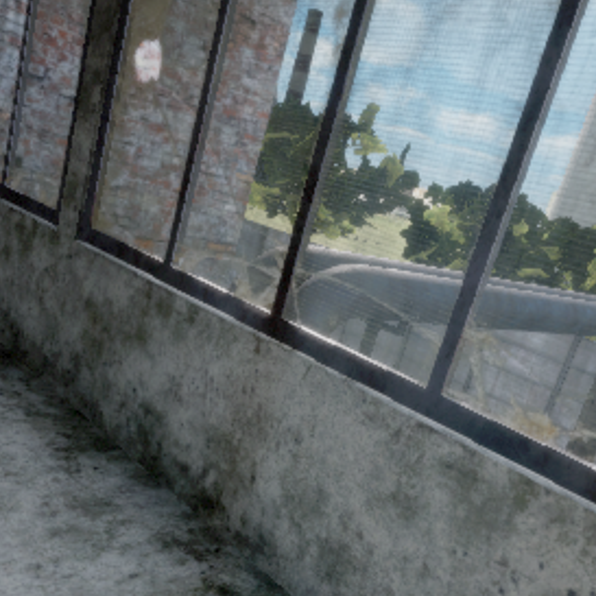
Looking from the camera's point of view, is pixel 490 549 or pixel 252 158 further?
pixel 252 158

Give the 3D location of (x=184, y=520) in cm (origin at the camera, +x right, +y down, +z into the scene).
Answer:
(-46, 90, 268)

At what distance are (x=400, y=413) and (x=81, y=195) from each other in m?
2.17

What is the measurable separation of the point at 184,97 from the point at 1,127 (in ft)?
6.73

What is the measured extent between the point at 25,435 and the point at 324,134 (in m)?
1.84

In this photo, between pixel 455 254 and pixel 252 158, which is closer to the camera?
pixel 252 158

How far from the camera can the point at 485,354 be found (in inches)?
943

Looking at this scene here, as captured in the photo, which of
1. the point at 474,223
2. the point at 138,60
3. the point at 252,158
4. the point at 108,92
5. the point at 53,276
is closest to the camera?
the point at 108,92

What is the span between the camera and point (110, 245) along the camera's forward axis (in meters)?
3.38

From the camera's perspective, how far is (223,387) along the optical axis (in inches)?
106

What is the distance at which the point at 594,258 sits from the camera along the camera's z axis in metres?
23.6

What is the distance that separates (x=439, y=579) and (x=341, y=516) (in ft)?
1.28

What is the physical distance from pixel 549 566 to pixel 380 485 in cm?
55

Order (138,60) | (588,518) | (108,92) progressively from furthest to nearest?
1. (138,60)
2. (108,92)
3. (588,518)

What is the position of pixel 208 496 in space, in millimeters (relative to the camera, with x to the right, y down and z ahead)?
(-366, 809, 2722)

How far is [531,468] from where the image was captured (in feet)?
6.14

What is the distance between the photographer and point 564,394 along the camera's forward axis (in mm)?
22044

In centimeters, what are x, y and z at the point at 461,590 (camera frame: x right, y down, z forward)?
(46, 84, 194)

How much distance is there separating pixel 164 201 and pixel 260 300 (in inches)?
62.6

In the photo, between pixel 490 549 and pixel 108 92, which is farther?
pixel 108 92

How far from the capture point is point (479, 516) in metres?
1.93

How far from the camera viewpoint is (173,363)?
2.94 m

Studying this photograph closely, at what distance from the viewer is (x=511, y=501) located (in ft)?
6.14
